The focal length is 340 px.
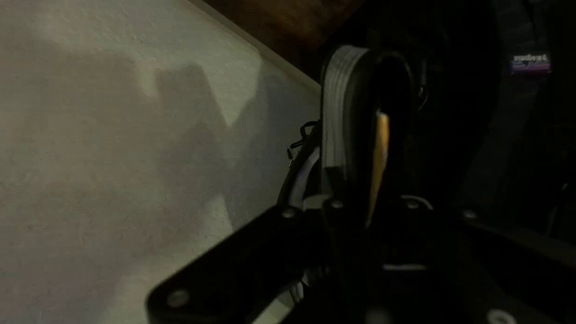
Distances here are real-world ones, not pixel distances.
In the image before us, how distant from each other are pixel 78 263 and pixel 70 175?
0.071 metres

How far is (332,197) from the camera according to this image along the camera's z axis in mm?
133

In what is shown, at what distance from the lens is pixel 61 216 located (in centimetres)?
25.6

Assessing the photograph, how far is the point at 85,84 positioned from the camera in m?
0.326

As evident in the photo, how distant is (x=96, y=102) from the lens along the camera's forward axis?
0.322 metres

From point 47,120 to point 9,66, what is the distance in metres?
0.059

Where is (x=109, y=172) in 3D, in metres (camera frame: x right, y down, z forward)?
(-0.150, 0.008, 0.293)

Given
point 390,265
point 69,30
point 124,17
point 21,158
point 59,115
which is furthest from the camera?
point 124,17

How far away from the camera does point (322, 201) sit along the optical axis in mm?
137

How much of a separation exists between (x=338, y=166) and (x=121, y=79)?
280 millimetres

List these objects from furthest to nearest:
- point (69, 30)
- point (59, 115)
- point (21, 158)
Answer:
point (69, 30)
point (59, 115)
point (21, 158)

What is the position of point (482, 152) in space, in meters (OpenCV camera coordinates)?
(0.152, -0.007, 0.267)

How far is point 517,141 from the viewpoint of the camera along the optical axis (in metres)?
0.272

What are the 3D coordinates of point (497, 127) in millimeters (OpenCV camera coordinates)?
(167, -27, 271)

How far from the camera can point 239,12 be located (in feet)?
1.601

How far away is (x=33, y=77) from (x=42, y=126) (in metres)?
0.052

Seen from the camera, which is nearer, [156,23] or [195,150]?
[195,150]

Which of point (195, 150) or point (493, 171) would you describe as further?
point (195, 150)

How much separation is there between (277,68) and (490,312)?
1.616ft

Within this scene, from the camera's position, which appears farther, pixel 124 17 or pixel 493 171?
pixel 124 17

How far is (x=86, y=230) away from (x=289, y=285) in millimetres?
206

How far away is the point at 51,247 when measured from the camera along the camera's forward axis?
0.243m

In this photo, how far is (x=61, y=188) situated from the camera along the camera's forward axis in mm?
266
